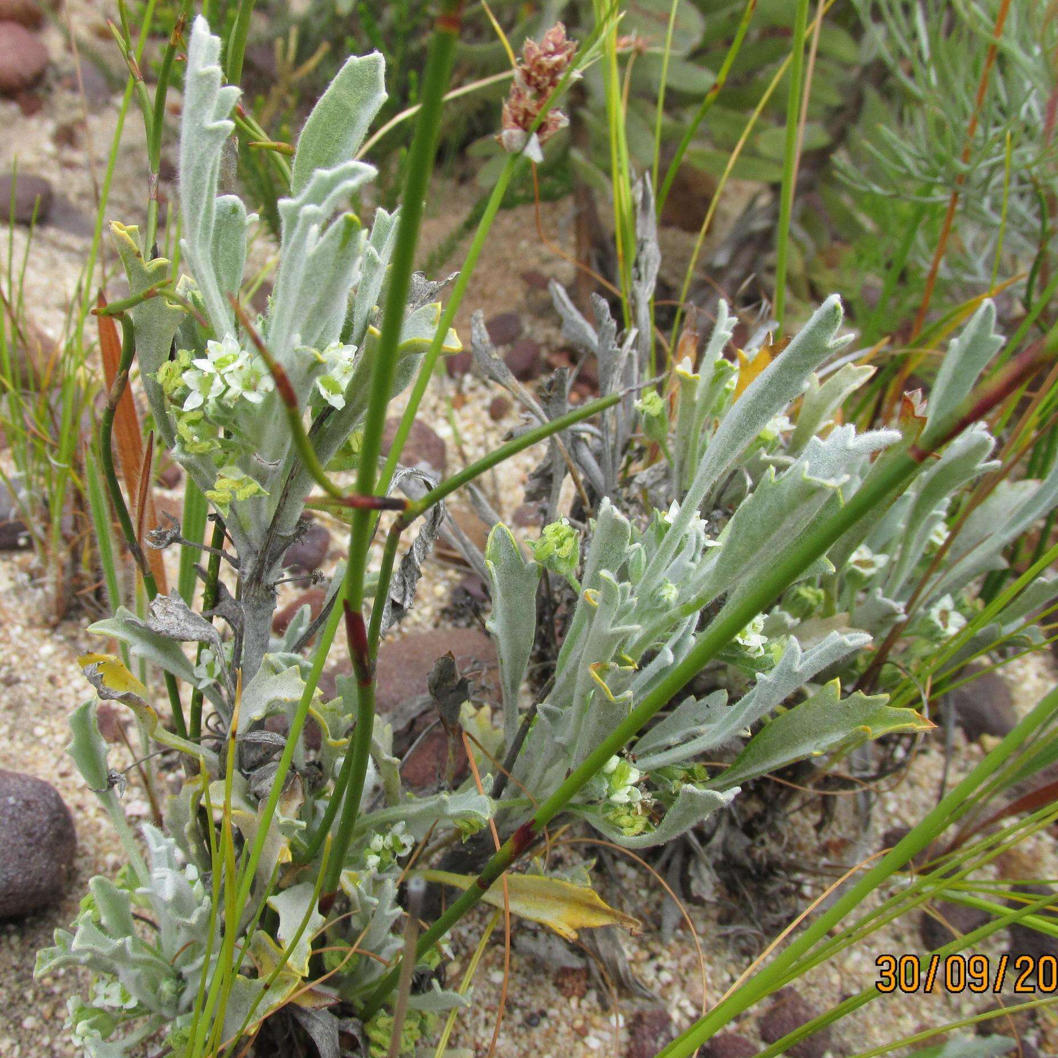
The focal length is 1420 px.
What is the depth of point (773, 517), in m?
0.284
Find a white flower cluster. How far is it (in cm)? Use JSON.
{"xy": [226, 376], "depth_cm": 27.2}
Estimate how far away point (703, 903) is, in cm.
38.6
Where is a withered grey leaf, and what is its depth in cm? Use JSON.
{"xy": [645, 267], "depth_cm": 38.6}
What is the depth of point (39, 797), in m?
0.342
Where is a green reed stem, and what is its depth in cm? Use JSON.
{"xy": [119, 501], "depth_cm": 31.2}
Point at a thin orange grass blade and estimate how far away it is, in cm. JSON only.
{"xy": [130, 444], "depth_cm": 33.4}
